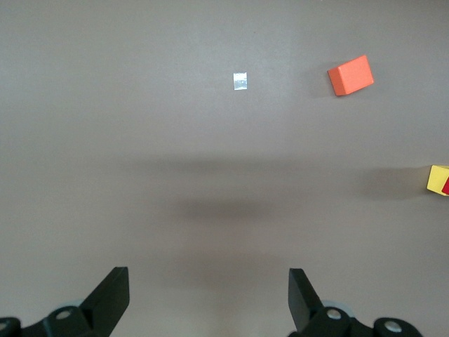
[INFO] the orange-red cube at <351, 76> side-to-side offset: 8.7 in right.
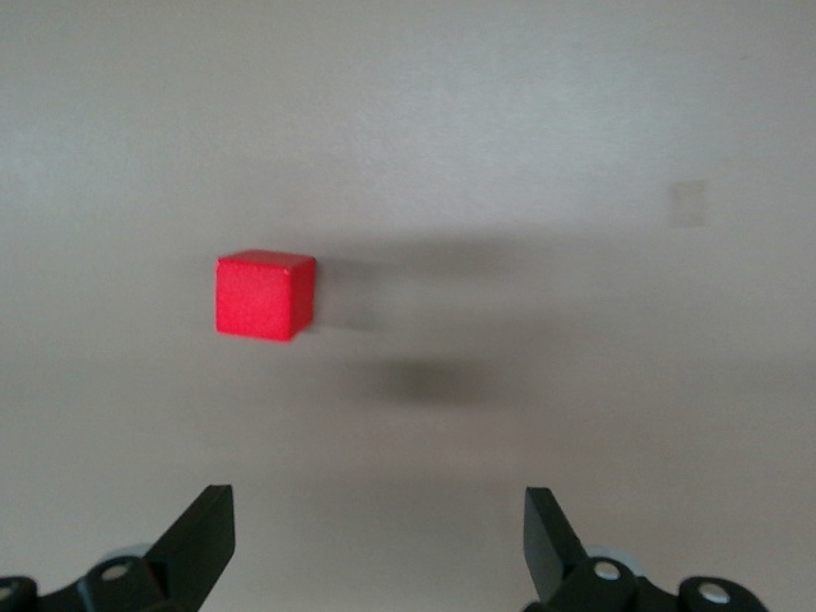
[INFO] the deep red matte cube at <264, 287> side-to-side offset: 3.2 in left.
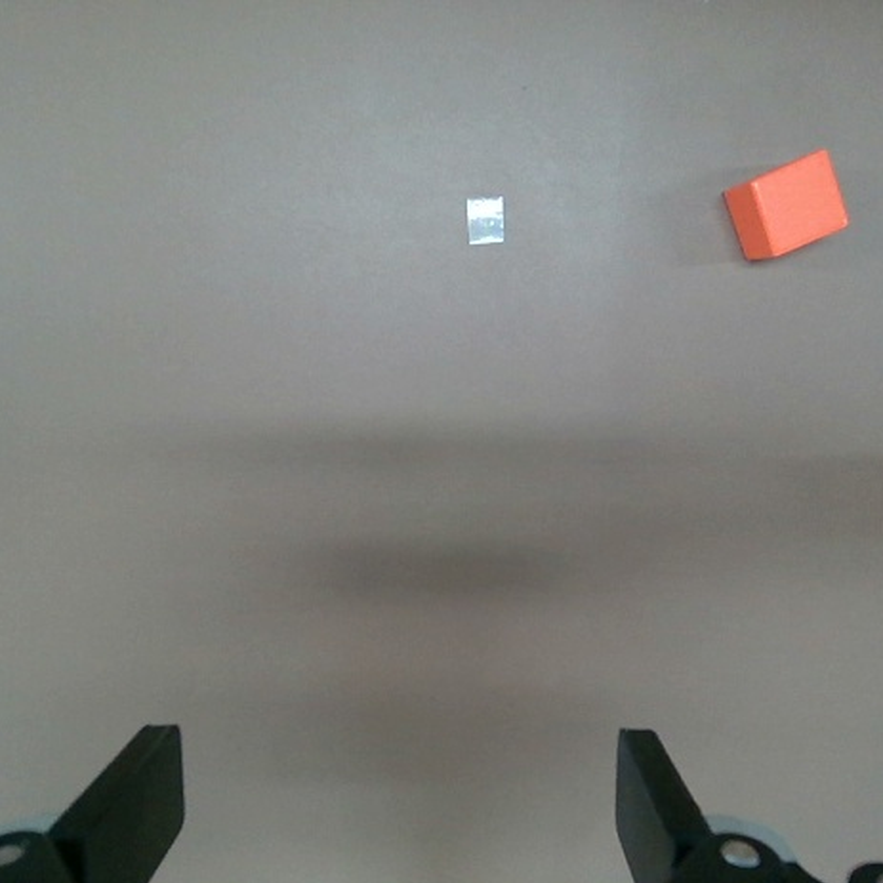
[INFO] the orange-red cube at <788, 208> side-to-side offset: 8.7 in right.
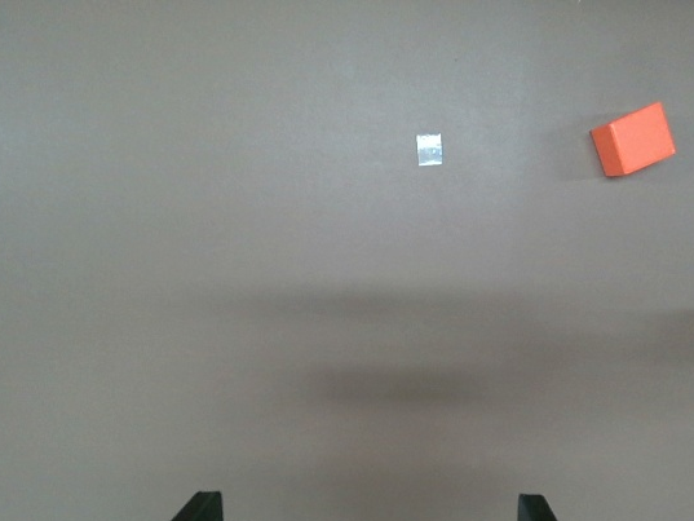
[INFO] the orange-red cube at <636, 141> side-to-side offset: 8.8 in right.
